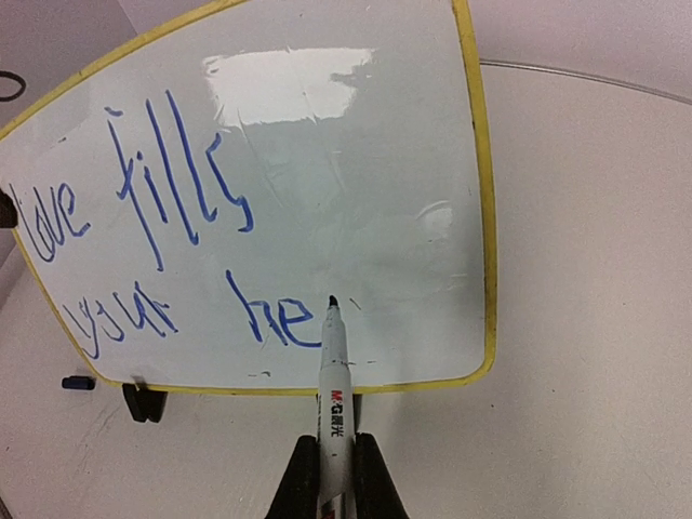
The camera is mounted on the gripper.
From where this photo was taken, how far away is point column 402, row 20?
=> 11.9 cm
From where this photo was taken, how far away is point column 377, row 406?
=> 22.4 cm
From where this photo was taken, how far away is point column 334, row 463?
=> 8.4 cm
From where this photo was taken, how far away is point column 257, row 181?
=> 16.0 cm
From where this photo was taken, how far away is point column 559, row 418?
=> 18.6 cm
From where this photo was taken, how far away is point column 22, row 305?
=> 39.1 cm
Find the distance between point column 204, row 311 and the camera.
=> 20.2 cm
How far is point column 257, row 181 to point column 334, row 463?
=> 12.0 cm
